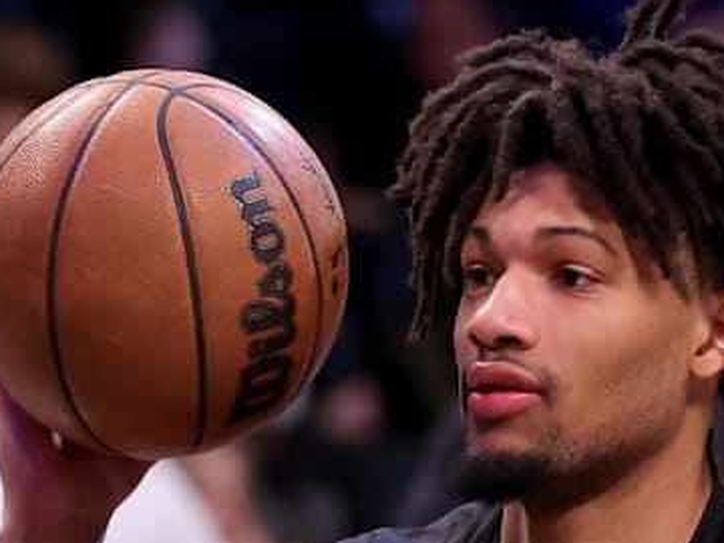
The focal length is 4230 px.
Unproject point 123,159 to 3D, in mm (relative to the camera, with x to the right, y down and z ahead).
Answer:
(-254, -119, 4515)

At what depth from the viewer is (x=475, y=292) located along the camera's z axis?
4.61 m

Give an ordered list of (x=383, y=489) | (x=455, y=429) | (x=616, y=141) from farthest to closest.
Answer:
(x=383, y=489) > (x=455, y=429) > (x=616, y=141)

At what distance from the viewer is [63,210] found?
444cm

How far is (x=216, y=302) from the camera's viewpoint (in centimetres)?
447

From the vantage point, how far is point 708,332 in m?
4.62

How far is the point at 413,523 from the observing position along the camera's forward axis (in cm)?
688

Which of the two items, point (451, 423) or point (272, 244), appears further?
point (451, 423)

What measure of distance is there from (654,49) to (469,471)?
56 centimetres

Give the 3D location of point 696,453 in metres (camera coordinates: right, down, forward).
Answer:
(0.37, 0.20, 4.69)

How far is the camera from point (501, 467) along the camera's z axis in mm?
4375

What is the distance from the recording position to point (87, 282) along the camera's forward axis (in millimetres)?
4401

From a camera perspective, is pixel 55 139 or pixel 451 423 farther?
pixel 451 423

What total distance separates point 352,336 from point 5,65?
5085mm

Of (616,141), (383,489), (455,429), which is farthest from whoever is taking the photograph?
(383,489)

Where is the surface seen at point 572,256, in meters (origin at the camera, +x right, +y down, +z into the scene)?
(0.22, -0.02, 4.42)

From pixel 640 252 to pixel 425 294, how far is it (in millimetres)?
516

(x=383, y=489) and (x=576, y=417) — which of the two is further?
(x=383, y=489)

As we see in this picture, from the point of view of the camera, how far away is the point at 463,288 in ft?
15.6

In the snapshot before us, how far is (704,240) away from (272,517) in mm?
7532

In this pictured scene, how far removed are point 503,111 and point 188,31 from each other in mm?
10126

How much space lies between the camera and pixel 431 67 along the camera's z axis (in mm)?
15172

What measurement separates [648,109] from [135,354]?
598 millimetres
